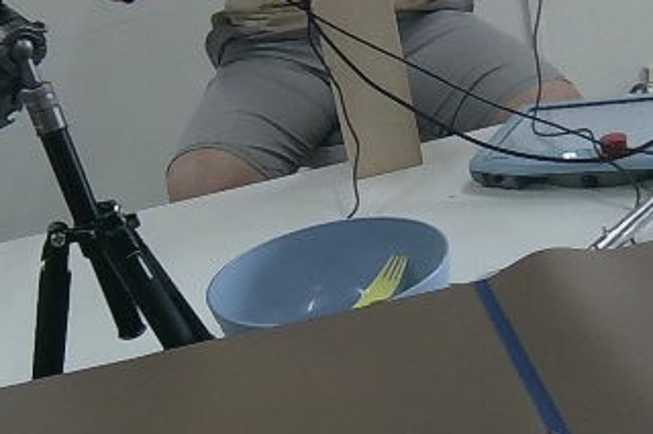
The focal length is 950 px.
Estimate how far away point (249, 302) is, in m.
0.79
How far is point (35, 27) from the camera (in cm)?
64.7
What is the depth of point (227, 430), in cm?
55.4
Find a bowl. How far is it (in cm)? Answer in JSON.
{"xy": [307, 274], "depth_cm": 82.3}
